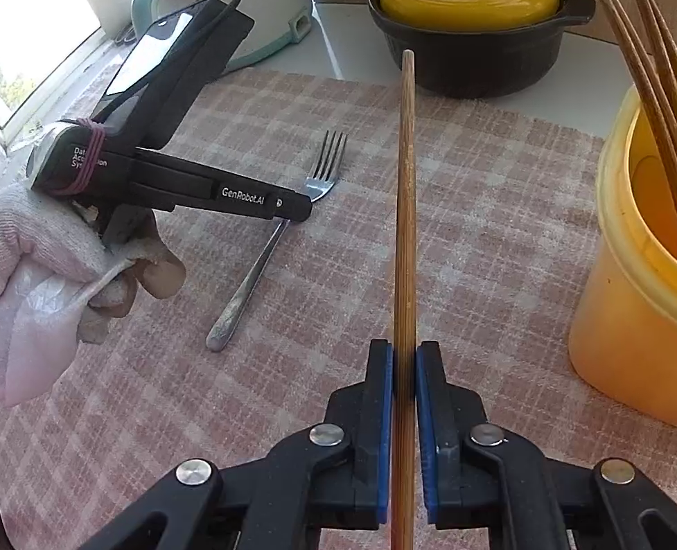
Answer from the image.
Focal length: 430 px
Under 20 centimeters from the camera, the spot at pixel (x=398, y=23)?
A) No
B) Yes
A)
What's the distance from my viewpoint to the spot at pixel (x=646, y=448)?
A) 16.8 centimeters
B) 3.5 centimeters
C) 7.6 centimeters
D) 36.9 centimeters
A)
From where this photo was taken, how far away is the spot at pixel (x=236, y=380)?
A) 38.8 centimeters
B) 17.1 centimeters
C) 25.8 centimeters
D) 58.4 centimeters
C)
Give me the range from the camera to the spot at pixel (x=618, y=64).
A) 13.7 centimeters
B) 135.1 centimeters
C) 29.3 centimeters
D) 63.0 centimeters
C)
How far is the spot at pixel (x=524, y=325) from where the picture was taken?
A) 40.9 centimeters
B) 12.0 centimeters
C) 22.1 centimeters
D) 75.6 centimeters
C)
the spot at pixel (x=429, y=329) or the spot at pixel (x=402, y=425) nearer to camera
A) the spot at pixel (x=402, y=425)
B) the spot at pixel (x=429, y=329)
A)
